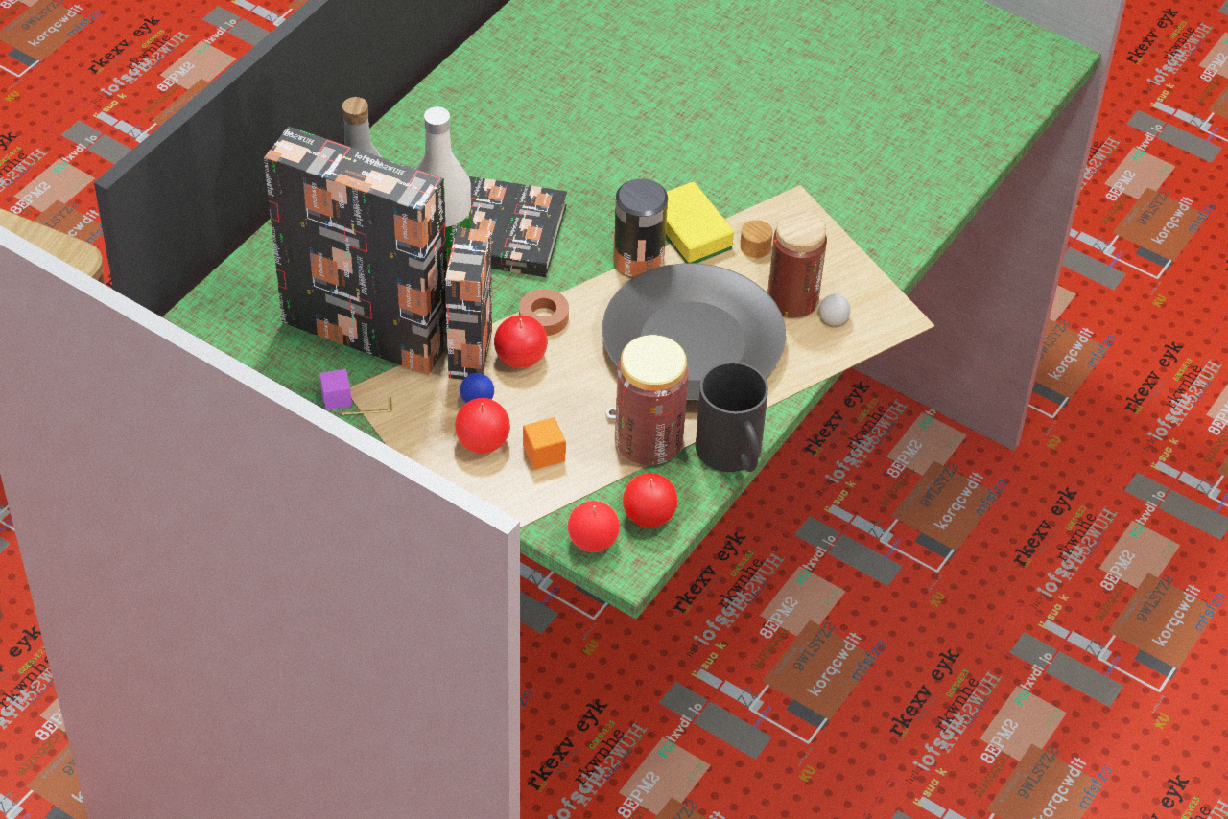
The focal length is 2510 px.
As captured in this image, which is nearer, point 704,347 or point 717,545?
point 704,347

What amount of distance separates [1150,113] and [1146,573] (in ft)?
3.583

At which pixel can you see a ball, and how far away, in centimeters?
(476,387), 304.5 centimeters

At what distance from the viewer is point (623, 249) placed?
3.189 meters

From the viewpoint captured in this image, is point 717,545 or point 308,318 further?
point 717,545

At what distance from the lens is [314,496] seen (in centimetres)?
259.8

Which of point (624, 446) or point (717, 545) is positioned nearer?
point (624, 446)

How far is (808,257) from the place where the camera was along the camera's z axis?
309.6 centimetres

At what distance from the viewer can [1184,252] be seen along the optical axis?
14.794 feet

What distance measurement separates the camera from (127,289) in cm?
310.6

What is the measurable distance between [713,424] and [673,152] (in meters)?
0.549

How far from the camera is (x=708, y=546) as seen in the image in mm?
4055

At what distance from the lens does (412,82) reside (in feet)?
11.429

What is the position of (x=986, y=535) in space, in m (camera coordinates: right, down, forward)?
(0.607, 0.206, 4.085)

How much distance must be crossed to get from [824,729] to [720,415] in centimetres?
103.0

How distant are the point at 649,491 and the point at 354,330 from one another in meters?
0.448

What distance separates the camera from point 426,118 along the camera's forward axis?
297.1 cm

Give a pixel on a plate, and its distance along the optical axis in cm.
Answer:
[697, 317], 317.7 cm

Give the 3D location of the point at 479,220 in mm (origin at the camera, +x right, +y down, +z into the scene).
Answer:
(-175, -246, 3250)
